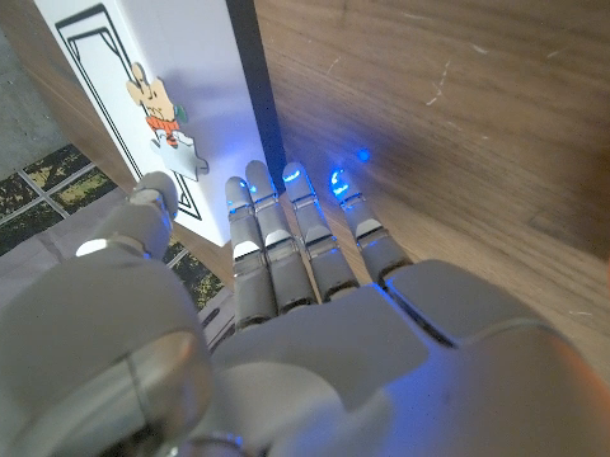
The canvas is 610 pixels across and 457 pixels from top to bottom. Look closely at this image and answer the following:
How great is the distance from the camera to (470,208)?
0.163 metres

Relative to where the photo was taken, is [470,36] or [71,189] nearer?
[470,36]

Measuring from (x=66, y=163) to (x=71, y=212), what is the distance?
0.558ft

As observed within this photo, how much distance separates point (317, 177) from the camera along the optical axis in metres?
0.223

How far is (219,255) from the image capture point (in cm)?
47.5

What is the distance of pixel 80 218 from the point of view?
23.91 inches

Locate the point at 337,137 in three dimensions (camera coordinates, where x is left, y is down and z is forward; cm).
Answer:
(-2.1, -5.5, 19.2)

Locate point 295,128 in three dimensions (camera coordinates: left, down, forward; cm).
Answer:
(0.8, -6.7, 21.0)

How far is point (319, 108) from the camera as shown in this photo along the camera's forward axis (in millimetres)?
187

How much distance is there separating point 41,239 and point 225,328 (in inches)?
17.28

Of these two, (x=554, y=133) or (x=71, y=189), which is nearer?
(x=554, y=133)

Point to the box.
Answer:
[163,102]

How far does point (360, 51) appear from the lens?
15.2 centimetres

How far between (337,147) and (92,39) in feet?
0.525

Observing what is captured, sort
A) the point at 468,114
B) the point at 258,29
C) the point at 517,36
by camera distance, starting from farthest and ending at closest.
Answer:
the point at 258,29 > the point at 468,114 > the point at 517,36

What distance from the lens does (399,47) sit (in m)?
0.141

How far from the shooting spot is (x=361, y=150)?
185 millimetres

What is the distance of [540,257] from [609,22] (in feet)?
0.314
